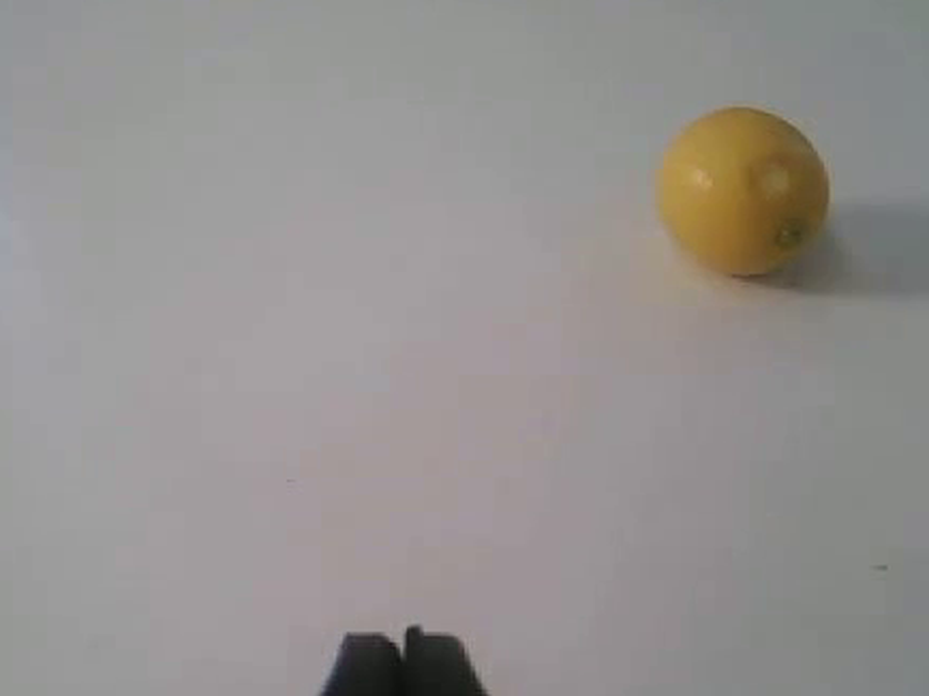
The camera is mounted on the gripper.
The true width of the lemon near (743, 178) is 63 mm.
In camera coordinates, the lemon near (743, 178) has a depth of 373 mm.
